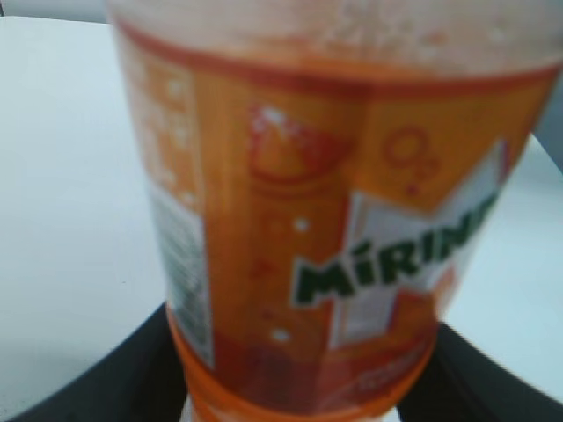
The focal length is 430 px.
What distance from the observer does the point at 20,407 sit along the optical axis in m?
0.167

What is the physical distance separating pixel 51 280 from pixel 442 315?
7.61 inches

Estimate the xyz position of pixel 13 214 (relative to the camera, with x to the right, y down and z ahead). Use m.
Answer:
(-0.150, 0.010, 0.245)

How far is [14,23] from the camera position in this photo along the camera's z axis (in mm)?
449

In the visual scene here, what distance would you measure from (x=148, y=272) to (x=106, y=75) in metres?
0.231

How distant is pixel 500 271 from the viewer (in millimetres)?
238

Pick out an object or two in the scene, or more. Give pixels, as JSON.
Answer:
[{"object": "orange label", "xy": [353, 236]}]

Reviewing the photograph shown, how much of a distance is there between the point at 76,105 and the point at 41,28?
16.7 cm

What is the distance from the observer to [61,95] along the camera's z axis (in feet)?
1.143

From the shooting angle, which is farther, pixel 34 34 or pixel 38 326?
pixel 34 34

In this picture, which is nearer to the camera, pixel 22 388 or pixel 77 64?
pixel 22 388

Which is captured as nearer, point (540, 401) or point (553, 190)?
point (540, 401)

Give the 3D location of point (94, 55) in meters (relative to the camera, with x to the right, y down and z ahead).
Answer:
(-0.174, -0.131, 0.406)

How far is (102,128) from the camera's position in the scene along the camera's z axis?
0.316 metres

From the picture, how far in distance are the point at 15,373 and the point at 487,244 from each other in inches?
9.61

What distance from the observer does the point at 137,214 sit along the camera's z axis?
0.826 ft

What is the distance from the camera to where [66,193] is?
26.1 cm

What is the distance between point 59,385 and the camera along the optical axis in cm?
17.5
